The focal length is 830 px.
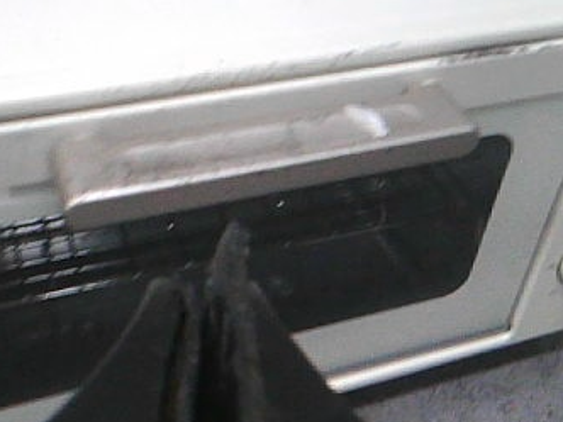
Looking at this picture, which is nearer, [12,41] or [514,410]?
[12,41]

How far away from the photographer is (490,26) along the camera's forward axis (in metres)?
0.29

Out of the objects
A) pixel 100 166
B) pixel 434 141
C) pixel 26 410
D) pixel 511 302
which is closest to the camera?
pixel 100 166

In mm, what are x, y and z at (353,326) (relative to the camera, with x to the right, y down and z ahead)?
(31, 50, 371)

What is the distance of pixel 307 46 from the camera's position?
26.4cm

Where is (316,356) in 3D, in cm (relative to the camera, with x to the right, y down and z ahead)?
(1.5, 6.3, 37.1)

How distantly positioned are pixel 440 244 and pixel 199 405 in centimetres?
26.1

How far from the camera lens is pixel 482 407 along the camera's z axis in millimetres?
425

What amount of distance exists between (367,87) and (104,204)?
0.314 feet

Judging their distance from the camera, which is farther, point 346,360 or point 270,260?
point 346,360

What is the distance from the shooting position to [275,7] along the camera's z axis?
285mm

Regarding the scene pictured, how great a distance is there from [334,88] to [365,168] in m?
0.03

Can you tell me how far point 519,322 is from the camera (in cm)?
41.0

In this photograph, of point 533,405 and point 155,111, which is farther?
point 533,405

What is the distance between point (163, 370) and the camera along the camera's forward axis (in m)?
0.09

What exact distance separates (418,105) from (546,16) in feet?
0.21

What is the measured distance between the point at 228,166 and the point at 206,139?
0.044ft

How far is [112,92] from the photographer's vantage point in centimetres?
23.8

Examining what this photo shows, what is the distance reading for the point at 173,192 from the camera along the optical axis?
234 mm

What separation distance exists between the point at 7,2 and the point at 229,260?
181 mm

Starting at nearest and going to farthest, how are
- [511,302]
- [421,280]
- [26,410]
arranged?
[26,410], [421,280], [511,302]

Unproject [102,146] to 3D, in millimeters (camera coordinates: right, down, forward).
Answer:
(-52, -19, 239)

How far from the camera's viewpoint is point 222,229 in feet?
0.98
